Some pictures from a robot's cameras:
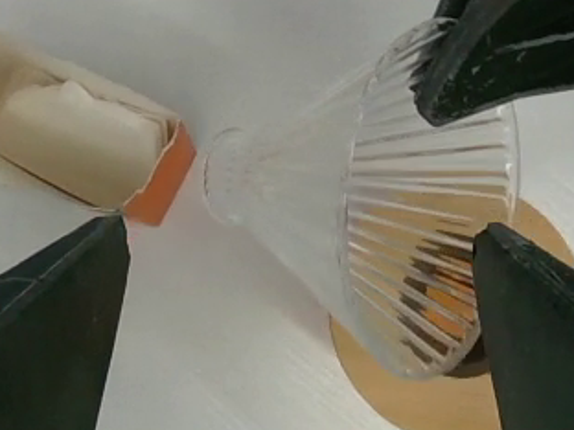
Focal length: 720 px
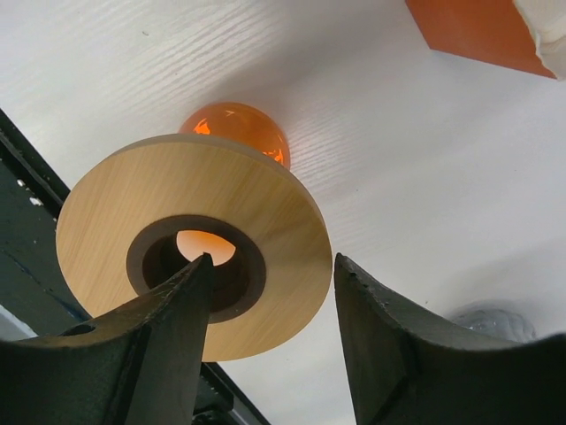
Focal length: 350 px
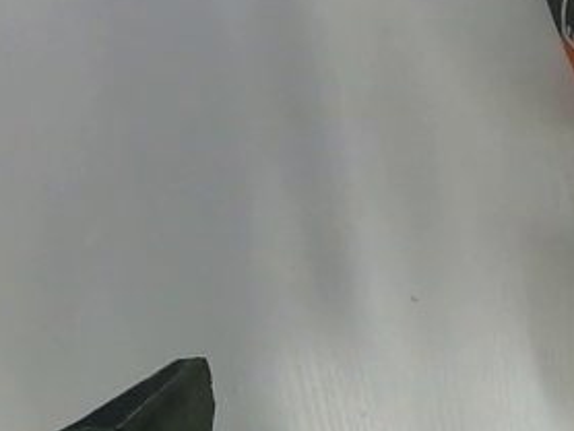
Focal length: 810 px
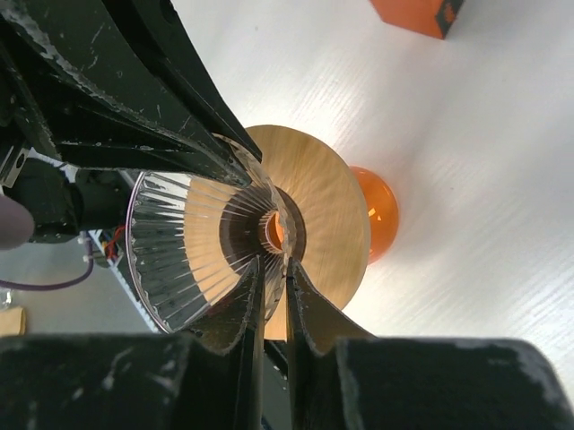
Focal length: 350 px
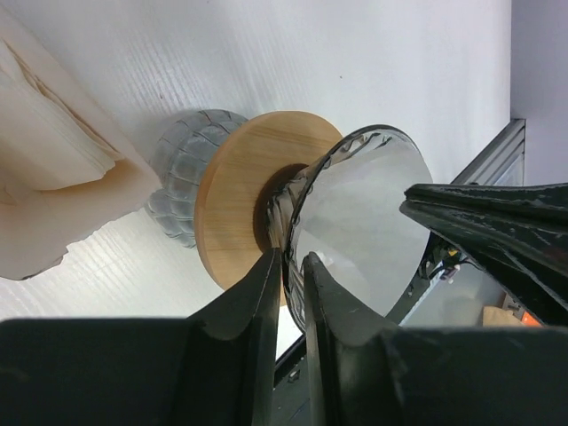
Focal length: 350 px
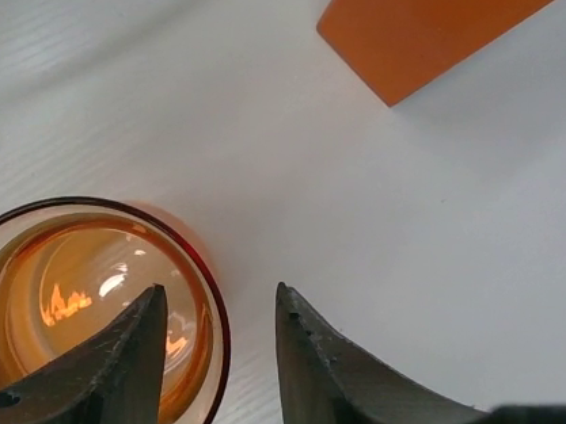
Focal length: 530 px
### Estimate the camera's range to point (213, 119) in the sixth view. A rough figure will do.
about 10 in

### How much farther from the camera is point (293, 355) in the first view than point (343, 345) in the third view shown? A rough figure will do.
3 in

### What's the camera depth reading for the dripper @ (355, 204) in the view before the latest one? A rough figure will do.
about 6 in

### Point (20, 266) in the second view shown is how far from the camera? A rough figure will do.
about 12 in

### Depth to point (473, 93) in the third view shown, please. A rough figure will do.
about 16 in

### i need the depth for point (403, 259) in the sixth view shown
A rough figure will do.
about 11 in

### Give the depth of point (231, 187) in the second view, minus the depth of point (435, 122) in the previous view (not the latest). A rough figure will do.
-14 in

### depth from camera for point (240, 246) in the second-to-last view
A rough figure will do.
about 7 in

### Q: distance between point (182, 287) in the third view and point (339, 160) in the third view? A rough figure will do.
about 4 in

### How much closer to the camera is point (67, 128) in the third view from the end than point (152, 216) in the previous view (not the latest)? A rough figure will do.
6 in

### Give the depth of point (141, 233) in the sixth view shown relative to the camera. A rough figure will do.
about 9 in

